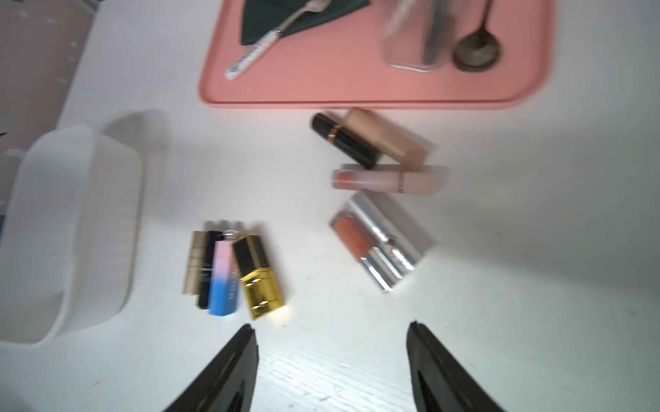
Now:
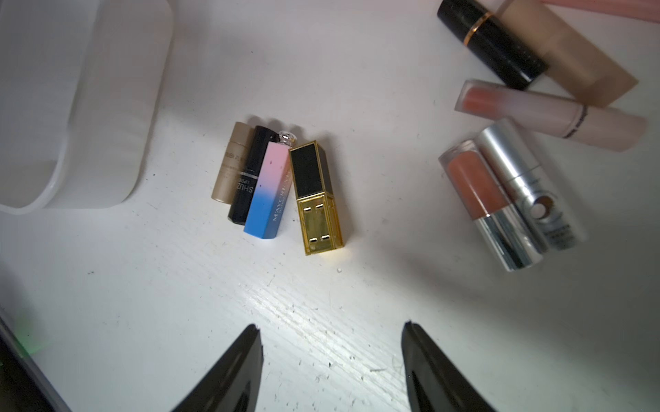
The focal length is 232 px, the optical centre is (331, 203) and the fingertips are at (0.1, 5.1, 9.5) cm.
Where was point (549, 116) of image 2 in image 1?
[384, 183]
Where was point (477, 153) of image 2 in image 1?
[349, 217]
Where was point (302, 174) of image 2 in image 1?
[242, 260]
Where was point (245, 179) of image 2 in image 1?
[205, 273]
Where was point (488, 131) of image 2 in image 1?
[351, 201]
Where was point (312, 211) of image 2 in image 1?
[254, 285]
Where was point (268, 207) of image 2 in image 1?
[223, 290]
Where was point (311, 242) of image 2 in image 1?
[255, 309]
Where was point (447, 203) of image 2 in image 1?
[343, 253]
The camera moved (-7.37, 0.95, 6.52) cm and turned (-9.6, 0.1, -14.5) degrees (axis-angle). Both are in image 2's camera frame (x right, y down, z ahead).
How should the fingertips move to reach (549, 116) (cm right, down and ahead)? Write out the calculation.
In image 1: (384, 183)
Lens distortion: small
Corrected for the turn = (384, 183) rotated by (9.6, -0.1, 14.5) degrees = (393, 158)
Parallax in x = 393 - 549 = -156 px
Pixels from centre = 393 - 331 = 62 px
Depth = (focal length * move right - pixels from centre * move ahead) / parallax = (232 * (-7.37) - 62 * 6.52) / (-156) = (-1709.84 - 404.24) / (-156) = -2114.08 / (-156) = 13.6 cm
Right of the camera: about 12.8 cm
Down from the camera: about -4.7 cm
Offset = (right, down, depth) - fingertips = (12.8, -4.7, 13.6) - (0.1, 5.1, 9.5) = (12.7, -9.8, 4.1) cm
Between the fingers? no
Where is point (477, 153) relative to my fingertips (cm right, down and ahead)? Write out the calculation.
In image 1: (349, 217)
Lens distortion: small
Corrected for the turn = (349, 217) rotated by (9.6, -0.1, 14.5) degrees = (349, 182)
Parallax in x = 349 - 477 = -128 px
Pixels from centre = 349 - 331 = 18 px
Depth = (focal length * move right - pixels from centre * move ahead) / parallax = (232 * (-7.37) - 18 * 6.52) / (-128) = (-1709.84 - 117.36) / (-128) = -1827.2 / (-128) = 14.3 cm
Right of the camera: about 9.0 cm
Down from the camera: about -2.9 cm
Offset = (right, down, depth) - fingertips = (9.0, -2.9, 14.3) - (0.1, 5.1, 9.5) = (8.9, -8.0, 4.8) cm
Between the fingers? no
